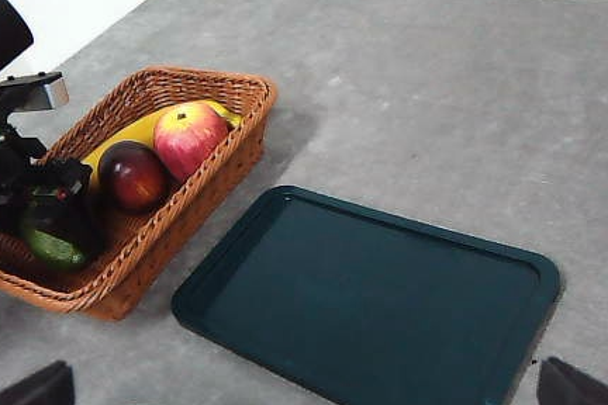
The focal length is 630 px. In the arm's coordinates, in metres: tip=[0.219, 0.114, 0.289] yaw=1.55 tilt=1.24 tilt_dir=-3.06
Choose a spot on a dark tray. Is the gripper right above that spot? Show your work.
Dark tray: pixel (370, 305)
Going straight down, the gripper lands: below the picture
Error right in the picture ≈ -0.024 m
Error up in the picture ≈ 0.244 m
Picture right, in the arm's axes = (cos(yaw), sin(yaw)) = (cos(1.55), sin(1.55)) = (0.021, 1.000)
Picture up, in the arm's axes = (-sin(yaw), cos(yaw)) = (-1.000, 0.021)
Move = error right × picture right + error up × picture up = -0.024 × (0.021, 1.000) + 0.244 × (-1.000, 0.021) = (-0.245, -0.019) m
Target = tip + move = (0.219, 0.114) + (-0.245, -0.019) = (-0.026, 0.095) m
Length of the move = √((-0.245)² + (-0.019)²) = 0.246 m
Lined up (within 0.02 m)? 0.246 ≥ 0.02, so no
